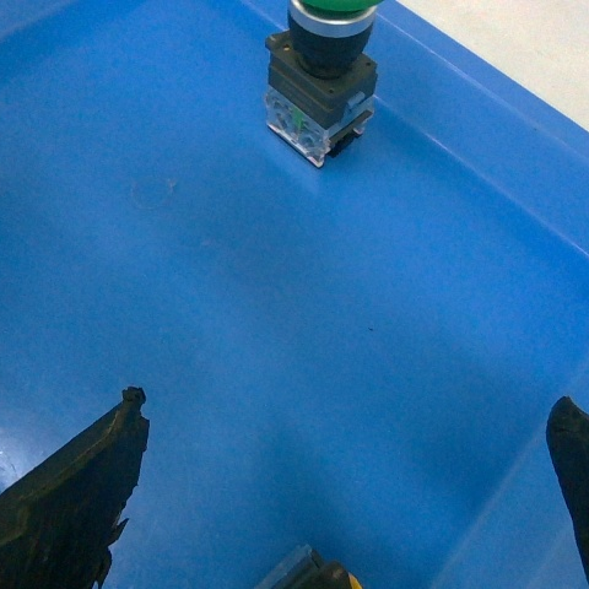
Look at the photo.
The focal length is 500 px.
Prompt: In gripper coordinates, how is the green-capped button at (322, 74) offset from the fingertips in metres?
Response: Travel 0.005 metres left, 0.055 metres up and 0.112 metres forward.

